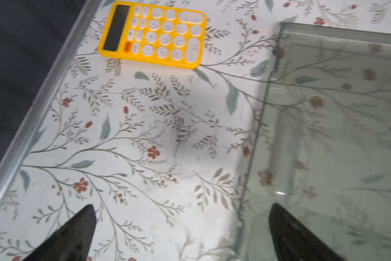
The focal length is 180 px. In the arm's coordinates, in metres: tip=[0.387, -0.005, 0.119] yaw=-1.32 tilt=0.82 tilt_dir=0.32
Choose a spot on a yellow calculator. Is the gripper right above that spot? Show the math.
Yellow calculator: pixel (153, 33)
Spot straight below the gripper: (187, 199)
Gap right in the picture ~ -0.042 m
Gap up in the picture ~ 0.195 m
Picture right, in the arm's axes = (cos(yaw), sin(yaw)) = (cos(-1.32), sin(-1.32)) = (0.248, -0.969)
Picture up, in the arm's axes = (-sin(yaw), cos(yaw)) = (0.969, 0.248)
Move = gap right * picture right + gap up * picture up = -0.042 * (0.248, -0.969) + 0.195 * (0.969, 0.248) = (0.179, 0.089) m
New position = tip + move = (0.387, -0.005) + (0.179, 0.089) = (0.566, 0.084) m
Distance to move = sqrt(0.179**2 + 0.089**2) = 0.200 m
Lined up (within 0.02 m)? 0.200 >= 0.02, so no
